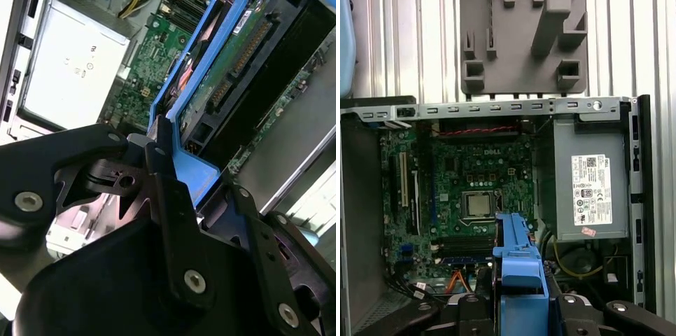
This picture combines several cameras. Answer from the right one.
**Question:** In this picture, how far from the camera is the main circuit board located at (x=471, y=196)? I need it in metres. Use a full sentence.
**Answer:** Seen from the camera, the main circuit board located at (x=471, y=196) lies at a depth of 0.440 metres.

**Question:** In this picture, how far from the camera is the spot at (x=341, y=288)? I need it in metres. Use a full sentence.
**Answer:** Seen from the camera, the spot at (x=341, y=288) lies at a depth of 0.289 metres.

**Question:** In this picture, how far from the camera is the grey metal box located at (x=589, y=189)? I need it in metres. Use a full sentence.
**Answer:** Seen from the camera, the grey metal box located at (x=589, y=189) lies at a depth of 0.309 metres.

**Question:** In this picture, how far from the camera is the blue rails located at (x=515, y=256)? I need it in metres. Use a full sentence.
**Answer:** Seen from the camera, the blue rails located at (x=515, y=256) lies at a depth of 0.144 metres.

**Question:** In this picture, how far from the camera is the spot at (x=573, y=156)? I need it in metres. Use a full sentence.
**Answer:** Seen from the camera, the spot at (x=573, y=156) lies at a depth of 0.308 metres.

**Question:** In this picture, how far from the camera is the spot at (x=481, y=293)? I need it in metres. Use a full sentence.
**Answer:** Seen from the camera, the spot at (x=481, y=293) lies at a depth of 0.120 metres.

